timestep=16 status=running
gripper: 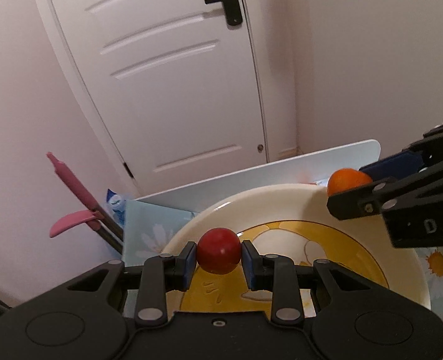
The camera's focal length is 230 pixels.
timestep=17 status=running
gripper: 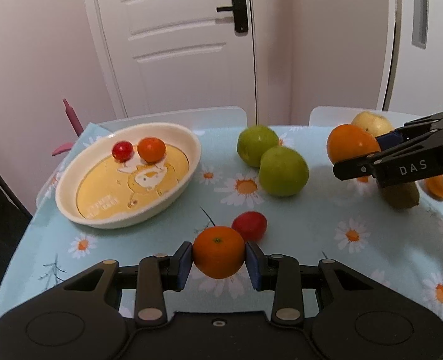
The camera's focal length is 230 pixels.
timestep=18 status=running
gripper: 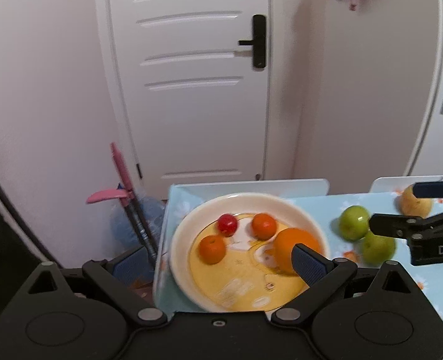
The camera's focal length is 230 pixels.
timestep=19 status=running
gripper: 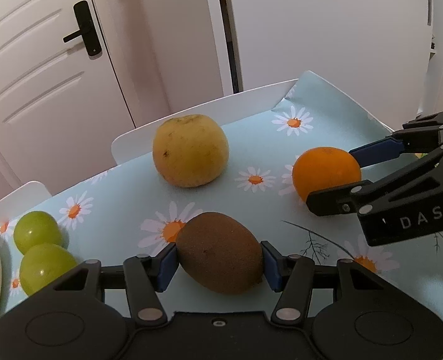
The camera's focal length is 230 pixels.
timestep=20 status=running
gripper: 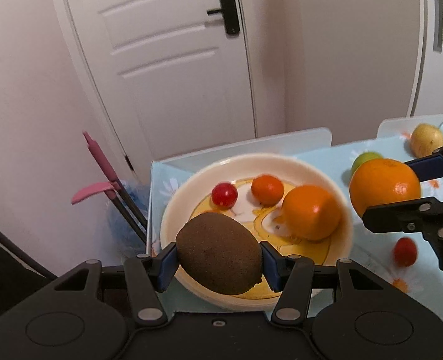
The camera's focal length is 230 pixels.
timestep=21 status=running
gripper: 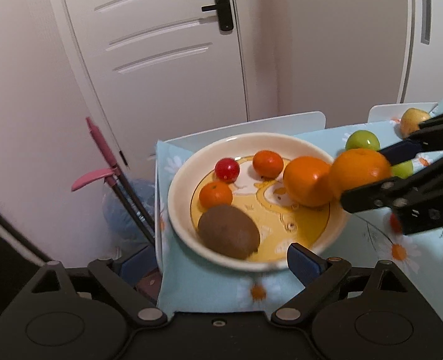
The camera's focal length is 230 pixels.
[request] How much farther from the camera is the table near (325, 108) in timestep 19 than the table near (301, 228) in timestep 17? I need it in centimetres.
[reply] 4.0 cm
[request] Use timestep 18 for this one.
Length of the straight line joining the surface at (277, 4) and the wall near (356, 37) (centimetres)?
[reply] 48.2 cm
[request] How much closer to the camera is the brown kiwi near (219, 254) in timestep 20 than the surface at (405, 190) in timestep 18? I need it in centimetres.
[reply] 22.3 cm
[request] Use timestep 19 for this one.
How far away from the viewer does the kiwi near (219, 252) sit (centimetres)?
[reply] 12.5 cm
